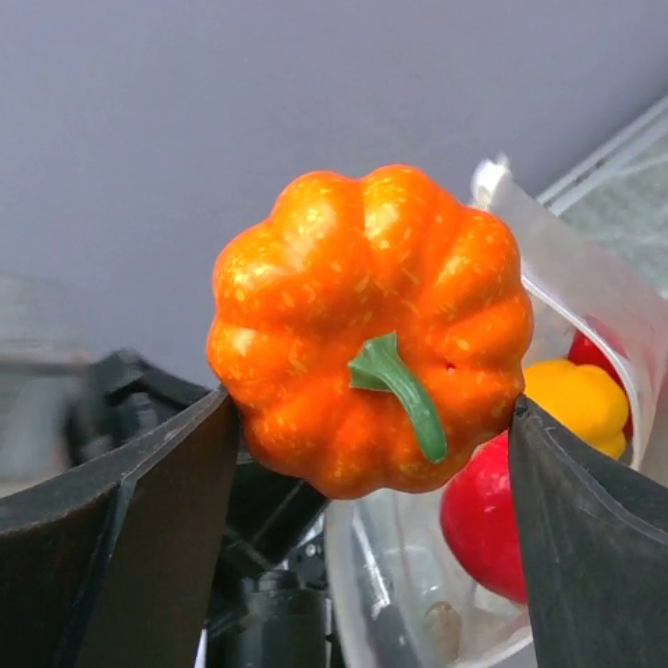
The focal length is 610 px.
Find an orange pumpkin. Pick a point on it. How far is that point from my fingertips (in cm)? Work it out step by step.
Where the fingertips would meet: pixel (372, 407), depth ~ 14.9 cm
Orange pumpkin: pixel (370, 333), depth ~ 12.3 cm
Forward = object depth - fingertip depth = 12.3 - 14.9 = -2.6 cm
Right of the fingertips ~ 0.1 cm
Down from the fingertips ~ -1.8 cm
Distance = sqrt(forward**2 + right**2 + down**2) = sqrt((-2.6)**2 + 0.1**2 + (-1.8)**2) = 3.2 cm
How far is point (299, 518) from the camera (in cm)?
25.3
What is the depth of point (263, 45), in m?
0.409
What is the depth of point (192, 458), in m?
0.109
